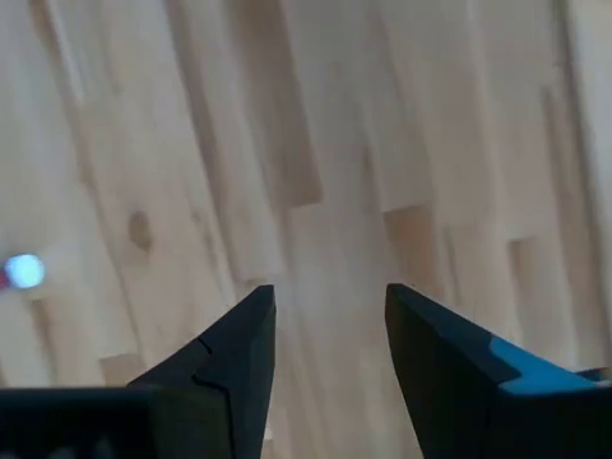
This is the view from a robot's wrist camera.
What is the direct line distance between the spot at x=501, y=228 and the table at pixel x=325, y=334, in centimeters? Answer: I get 16.4cm.
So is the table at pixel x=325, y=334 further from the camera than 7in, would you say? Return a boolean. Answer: True
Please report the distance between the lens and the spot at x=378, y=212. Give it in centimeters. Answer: Roughly 32.8cm.
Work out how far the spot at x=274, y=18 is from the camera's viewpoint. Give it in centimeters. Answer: The spot at x=274, y=18 sits about 30.9cm away.
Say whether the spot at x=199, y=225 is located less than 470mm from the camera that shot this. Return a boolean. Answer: True
